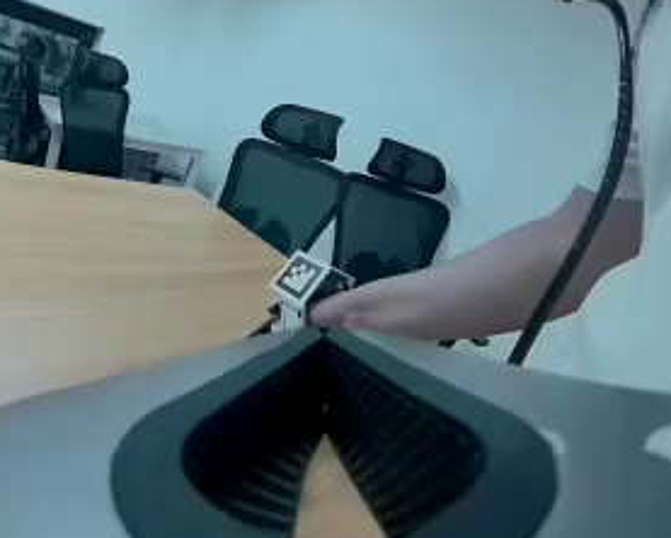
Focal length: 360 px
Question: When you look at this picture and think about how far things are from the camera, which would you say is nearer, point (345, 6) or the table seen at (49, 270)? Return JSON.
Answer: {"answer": "table seen at (49, 270)"}

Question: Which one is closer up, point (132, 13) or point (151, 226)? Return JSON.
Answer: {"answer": "point (151, 226)"}

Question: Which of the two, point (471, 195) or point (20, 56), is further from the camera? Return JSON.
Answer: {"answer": "point (20, 56)"}

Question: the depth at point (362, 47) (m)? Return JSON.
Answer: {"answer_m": 1.38}

